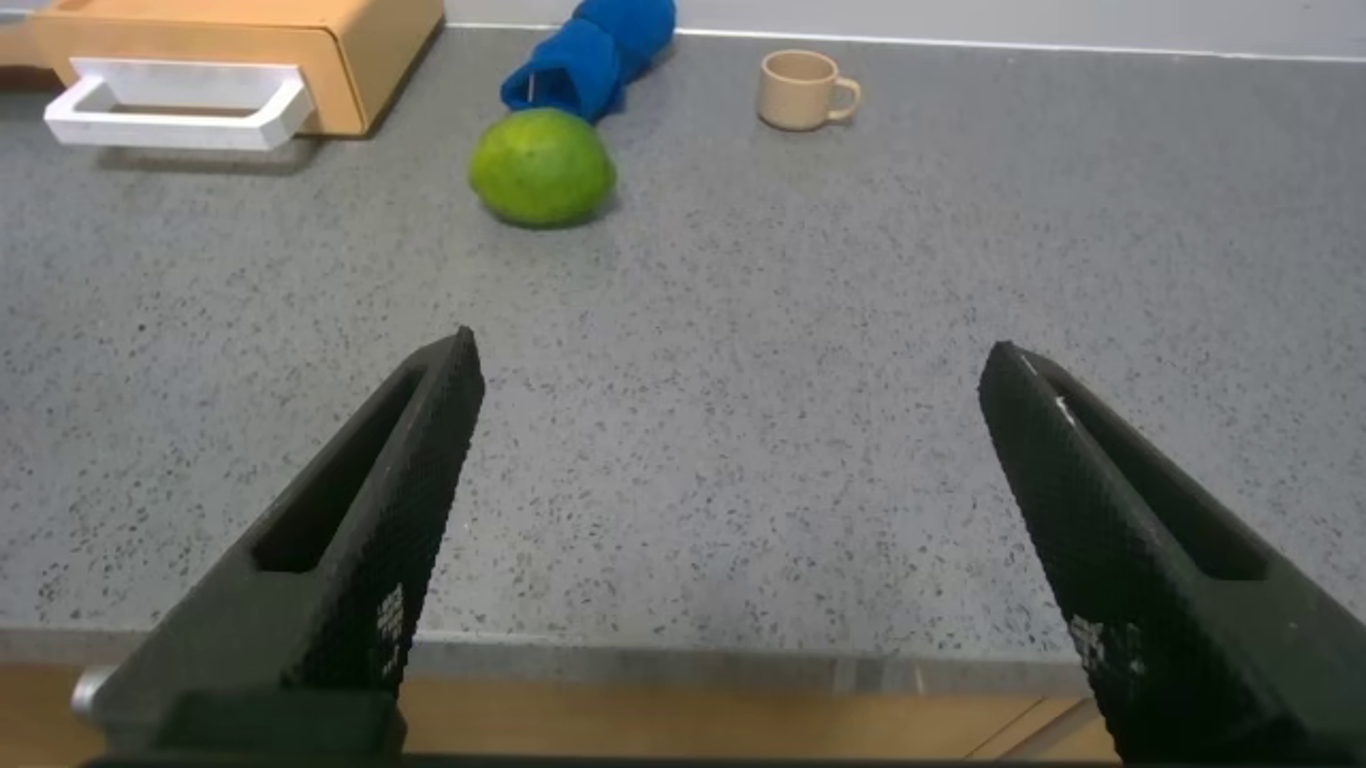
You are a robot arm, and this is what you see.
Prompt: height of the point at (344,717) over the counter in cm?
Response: 18.8cm

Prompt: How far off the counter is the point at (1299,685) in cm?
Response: 18.9cm

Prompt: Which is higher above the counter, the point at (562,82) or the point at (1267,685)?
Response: The point at (1267,685)

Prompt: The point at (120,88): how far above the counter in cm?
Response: 3.8cm

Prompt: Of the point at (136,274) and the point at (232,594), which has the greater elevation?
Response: The point at (232,594)

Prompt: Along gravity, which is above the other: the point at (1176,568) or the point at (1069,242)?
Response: The point at (1176,568)

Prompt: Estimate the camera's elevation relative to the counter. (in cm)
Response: 25.4cm

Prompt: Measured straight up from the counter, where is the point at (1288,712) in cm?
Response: 19.0cm

